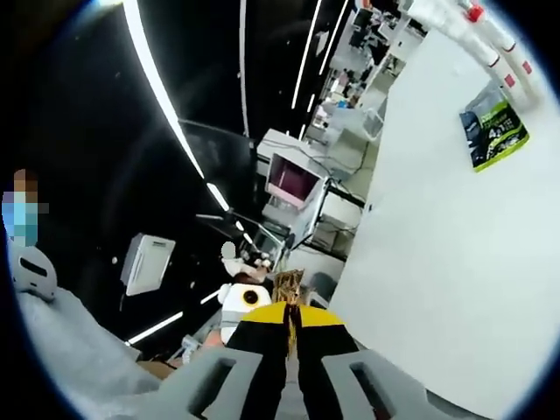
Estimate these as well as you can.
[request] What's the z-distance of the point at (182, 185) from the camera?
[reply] Roughly 8 feet
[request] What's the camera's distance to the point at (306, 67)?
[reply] Roughly 13 feet
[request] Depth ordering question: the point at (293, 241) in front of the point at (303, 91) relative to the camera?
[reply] Yes
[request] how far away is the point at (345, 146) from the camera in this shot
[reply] Roughly 11 feet
